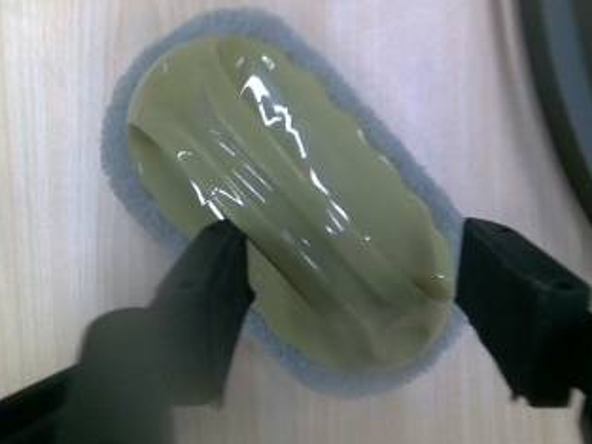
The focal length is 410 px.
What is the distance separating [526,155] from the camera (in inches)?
5.87

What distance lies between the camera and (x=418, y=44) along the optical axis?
146 millimetres

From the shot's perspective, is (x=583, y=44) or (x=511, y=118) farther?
(x=511, y=118)

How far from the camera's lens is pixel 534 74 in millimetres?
143

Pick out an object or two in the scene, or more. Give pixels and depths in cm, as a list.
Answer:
- scrubber (286, 252): 10.3 cm

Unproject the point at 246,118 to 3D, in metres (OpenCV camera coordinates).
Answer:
(-0.011, -0.025, 0.098)

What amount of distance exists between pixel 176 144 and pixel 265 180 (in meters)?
0.023

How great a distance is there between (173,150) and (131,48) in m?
0.074

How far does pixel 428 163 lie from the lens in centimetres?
15.1

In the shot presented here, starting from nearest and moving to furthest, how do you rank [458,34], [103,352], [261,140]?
[103,352]
[261,140]
[458,34]

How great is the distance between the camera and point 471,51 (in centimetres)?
14.5

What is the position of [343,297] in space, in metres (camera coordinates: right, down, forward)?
(0.012, 0.019, 0.102)

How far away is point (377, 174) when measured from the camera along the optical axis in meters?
0.103

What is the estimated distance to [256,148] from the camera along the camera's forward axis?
9.8 cm

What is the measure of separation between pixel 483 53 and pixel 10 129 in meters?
0.174

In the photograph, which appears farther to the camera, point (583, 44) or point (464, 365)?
point (464, 365)

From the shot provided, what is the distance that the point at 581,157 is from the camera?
0.447ft

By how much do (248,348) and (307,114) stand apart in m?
0.098
